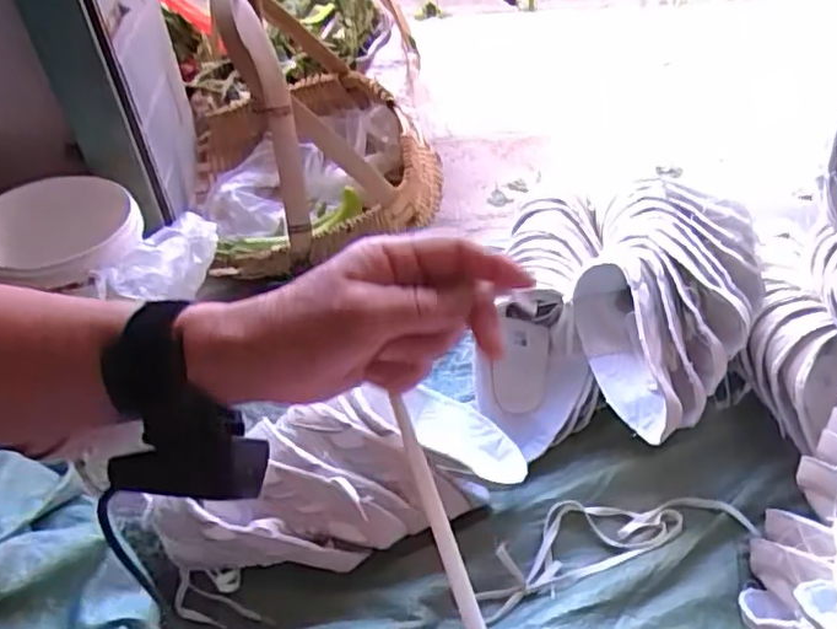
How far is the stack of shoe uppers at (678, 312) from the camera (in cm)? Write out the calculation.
Endpoints: (657, 177), (657, 445)
Actual span ~ 34.9 cm
Span in pixels = 445 - 177 = 268 px
Focal length ~ 710 px
Depth = focal length * actual span / span in pixels = 710 * 34.9 / 268 = 92.5 cm
